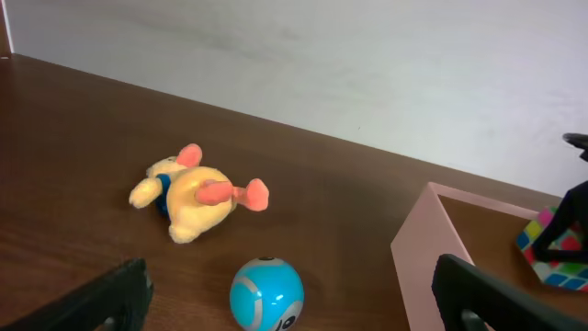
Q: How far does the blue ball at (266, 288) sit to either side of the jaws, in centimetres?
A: Roughly 2.0 cm left.
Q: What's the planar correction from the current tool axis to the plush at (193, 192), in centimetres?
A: Shift 9.5 cm left and 7.2 cm down.
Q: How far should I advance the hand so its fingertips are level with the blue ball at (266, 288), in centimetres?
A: It's 8.4 cm.
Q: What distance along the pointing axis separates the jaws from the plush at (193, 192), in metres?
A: That'd be 0.167 m.
